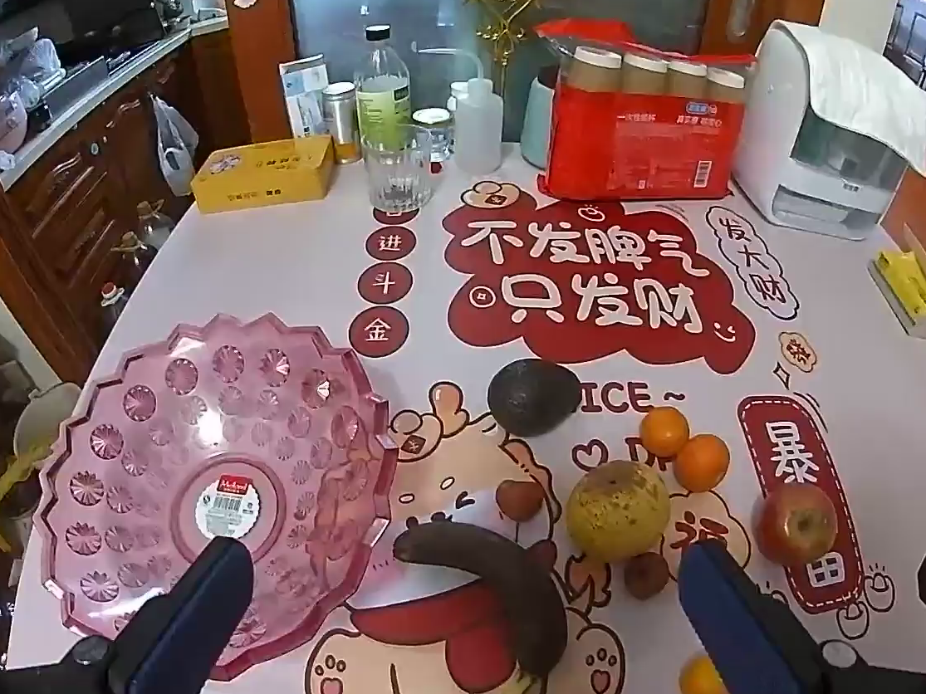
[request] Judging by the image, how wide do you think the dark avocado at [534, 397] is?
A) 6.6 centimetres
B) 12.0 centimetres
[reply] A
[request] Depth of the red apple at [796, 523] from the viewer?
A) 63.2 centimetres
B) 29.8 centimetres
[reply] B
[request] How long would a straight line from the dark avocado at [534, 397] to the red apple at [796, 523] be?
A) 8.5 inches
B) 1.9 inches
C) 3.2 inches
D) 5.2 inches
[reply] A
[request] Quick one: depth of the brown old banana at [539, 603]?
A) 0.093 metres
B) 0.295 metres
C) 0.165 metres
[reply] B
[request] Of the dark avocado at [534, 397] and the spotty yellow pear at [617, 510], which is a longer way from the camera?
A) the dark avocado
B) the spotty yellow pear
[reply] A
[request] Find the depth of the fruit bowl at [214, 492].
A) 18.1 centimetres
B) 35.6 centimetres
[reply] B
